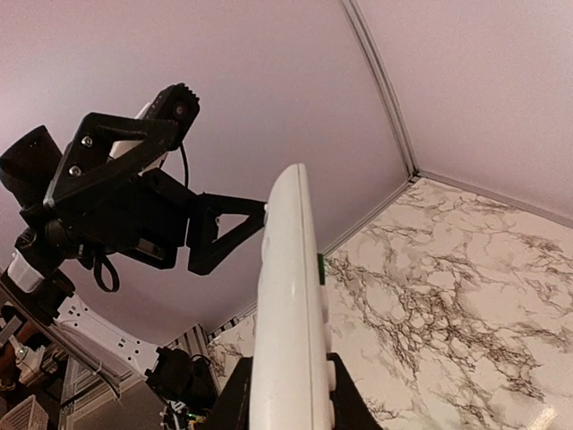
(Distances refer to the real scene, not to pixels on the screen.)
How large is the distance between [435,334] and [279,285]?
18.32 inches

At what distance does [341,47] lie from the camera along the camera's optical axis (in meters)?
0.67

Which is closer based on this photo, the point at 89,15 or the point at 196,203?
the point at 196,203

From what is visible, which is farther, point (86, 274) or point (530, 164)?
point (86, 274)

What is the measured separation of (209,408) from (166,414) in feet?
0.38

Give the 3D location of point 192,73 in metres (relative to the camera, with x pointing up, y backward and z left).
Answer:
(0.279, -0.564, 0.174)

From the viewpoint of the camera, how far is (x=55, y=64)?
1.445 ft

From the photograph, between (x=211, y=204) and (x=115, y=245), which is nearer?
(x=115, y=245)

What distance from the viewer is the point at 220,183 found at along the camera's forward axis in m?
0.65

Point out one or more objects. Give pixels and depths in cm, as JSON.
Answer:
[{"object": "remote control", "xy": [288, 305], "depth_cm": 7.6}]

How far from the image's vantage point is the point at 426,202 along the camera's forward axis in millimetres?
695

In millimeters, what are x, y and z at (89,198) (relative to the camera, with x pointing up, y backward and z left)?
(8, -142, 100)

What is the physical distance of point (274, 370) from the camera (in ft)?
0.20

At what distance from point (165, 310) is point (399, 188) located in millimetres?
694

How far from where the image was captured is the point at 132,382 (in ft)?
2.14

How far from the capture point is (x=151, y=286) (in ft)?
2.16

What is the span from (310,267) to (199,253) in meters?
0.16

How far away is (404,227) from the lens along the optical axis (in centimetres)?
66.5
